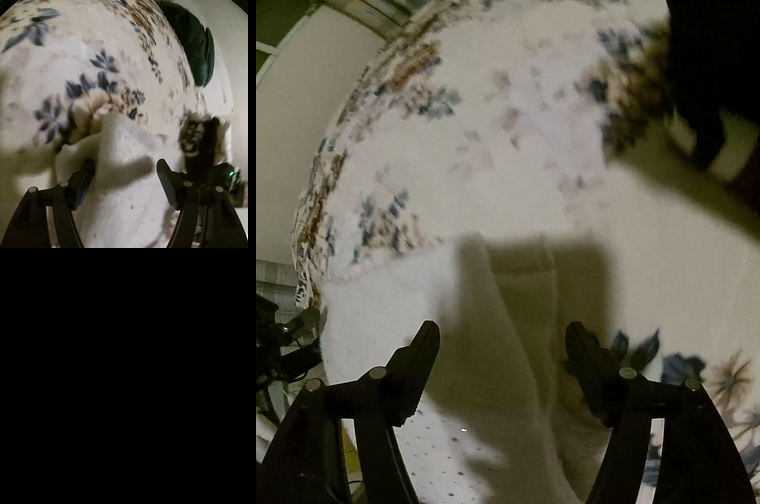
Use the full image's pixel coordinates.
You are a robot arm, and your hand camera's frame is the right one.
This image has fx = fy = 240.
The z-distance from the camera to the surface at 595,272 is 14 cm.
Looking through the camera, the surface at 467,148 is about 22 cm away.
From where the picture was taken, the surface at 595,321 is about 14 cm away.
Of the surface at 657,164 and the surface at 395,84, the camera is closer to the surface at 657,164.
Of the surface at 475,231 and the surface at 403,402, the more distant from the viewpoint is the surface at 475,231.
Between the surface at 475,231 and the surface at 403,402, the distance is 15 cm.
